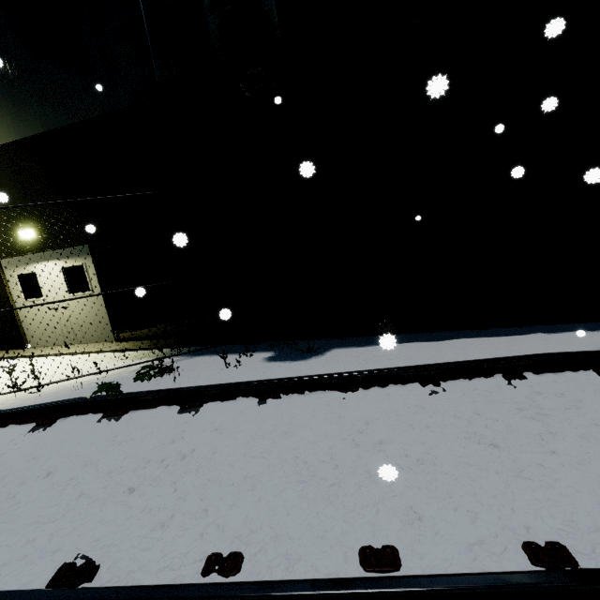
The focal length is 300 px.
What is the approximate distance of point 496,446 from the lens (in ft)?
7.38

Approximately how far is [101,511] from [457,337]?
4.95m

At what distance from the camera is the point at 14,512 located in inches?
88.1

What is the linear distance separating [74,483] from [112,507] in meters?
0.59

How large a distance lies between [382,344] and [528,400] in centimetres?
159

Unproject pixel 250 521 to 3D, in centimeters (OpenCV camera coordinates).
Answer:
(-31, 138, 187)

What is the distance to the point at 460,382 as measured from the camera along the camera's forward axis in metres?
3.16

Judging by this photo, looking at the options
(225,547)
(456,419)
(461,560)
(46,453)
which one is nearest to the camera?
(461,560)

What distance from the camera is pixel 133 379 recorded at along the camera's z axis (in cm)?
432

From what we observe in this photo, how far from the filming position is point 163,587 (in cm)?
143

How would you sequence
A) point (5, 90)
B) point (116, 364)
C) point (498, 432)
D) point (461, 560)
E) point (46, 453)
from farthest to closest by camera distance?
1. point (5, 90)
2. point (116, 364)
3. point (46, 453)
4. point (498, 432)
5. point (461, 560)

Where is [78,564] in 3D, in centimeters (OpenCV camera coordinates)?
(-130, 155, 176)

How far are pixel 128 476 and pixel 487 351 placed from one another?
13.4ft

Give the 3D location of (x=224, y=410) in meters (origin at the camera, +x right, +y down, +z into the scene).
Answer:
(-0.82, 1.20, 3.26)

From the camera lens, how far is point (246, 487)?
85.3 inches

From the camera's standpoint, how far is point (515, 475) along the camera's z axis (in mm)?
1974

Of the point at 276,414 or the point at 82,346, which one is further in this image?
the point at 82,346

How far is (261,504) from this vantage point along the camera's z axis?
6.59 feet

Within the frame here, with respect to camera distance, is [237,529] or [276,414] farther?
[276,414]

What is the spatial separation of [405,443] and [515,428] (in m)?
0.89

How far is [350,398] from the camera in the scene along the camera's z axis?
3148 mm

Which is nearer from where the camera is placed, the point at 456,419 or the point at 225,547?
the point at 225,547

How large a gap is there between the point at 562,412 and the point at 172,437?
349cm
